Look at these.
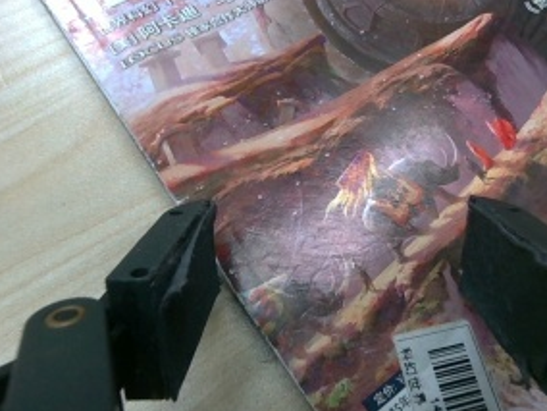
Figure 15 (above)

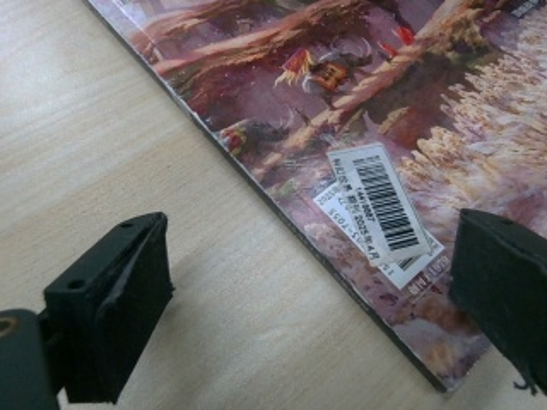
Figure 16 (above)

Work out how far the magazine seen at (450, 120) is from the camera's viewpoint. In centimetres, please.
around 12.8 centimetres
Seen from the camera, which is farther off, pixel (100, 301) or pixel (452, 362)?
pixel (452, 362)
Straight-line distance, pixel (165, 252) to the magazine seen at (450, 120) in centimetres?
around 10.4 centimetres
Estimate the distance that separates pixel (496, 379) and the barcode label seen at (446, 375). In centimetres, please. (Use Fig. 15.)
around 1.3 centimetres
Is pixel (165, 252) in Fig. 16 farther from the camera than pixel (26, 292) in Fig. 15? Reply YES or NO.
NO
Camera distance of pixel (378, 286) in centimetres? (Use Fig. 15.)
around 10.9 centimetres
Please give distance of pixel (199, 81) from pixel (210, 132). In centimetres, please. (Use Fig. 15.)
around 2.0 centimetres
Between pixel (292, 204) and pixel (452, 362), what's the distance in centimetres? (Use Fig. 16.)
around 5.9 centimetres
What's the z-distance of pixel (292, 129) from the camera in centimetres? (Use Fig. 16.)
around 12.5 centimetres
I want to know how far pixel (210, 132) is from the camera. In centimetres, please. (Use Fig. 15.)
around 13.0 centimetres
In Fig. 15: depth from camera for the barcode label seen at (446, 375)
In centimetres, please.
around 10.0 centimetres
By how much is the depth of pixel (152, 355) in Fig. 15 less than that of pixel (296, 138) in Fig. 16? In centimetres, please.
5.5 centimetres
